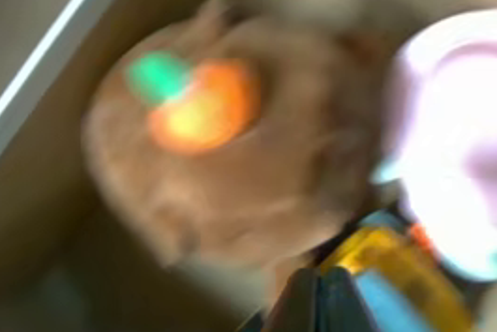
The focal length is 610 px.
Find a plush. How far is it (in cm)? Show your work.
Pixel: (235, 205)
Edge pixels: (213, 260), (252, 17)
Span in pixels = √((252 − 213)² + (260 − 17)²) = 246 px
Physical span ≈ 6.4 cm
Depth = focal length × physical span / span in pixels = 610 × 6.4 / 246 = 15.9 cm
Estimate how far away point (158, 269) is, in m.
0.249
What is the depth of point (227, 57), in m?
0.152
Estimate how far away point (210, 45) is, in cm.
15.7
